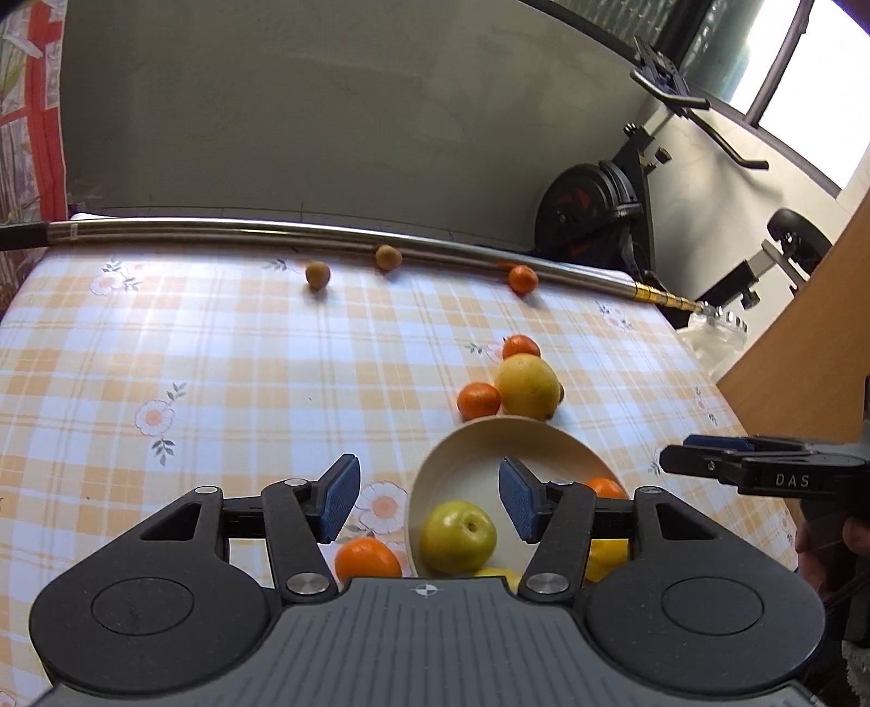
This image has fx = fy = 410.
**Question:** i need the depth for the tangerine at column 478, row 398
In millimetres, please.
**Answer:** 321 millimetres

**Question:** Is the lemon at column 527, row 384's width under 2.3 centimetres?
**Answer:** No

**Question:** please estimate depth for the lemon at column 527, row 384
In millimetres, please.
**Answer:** 323 millimetres

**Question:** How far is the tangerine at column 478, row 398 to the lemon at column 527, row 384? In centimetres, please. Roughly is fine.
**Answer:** 4 centimetres

